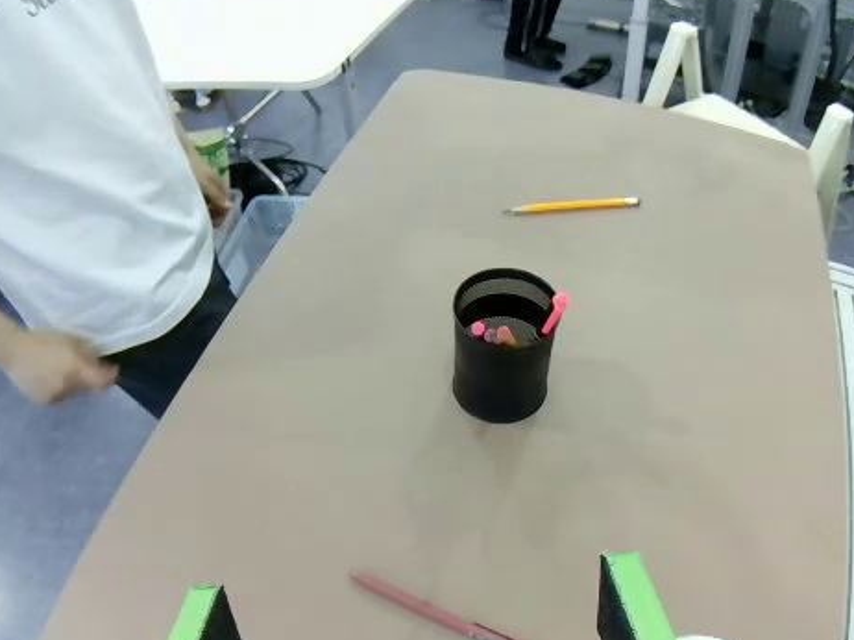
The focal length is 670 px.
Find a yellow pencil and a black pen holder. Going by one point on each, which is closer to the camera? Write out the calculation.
Yellow pencil: pixel (585, 202), depth ≈ 71.3 cm
Black pen holder: pixel (500, 381), depth ≈ 51.3 cm
Comparison: 51.3 < 71.3
Answer: black pen holder
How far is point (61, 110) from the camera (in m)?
0.521
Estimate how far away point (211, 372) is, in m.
0.610
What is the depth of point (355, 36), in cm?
102.8
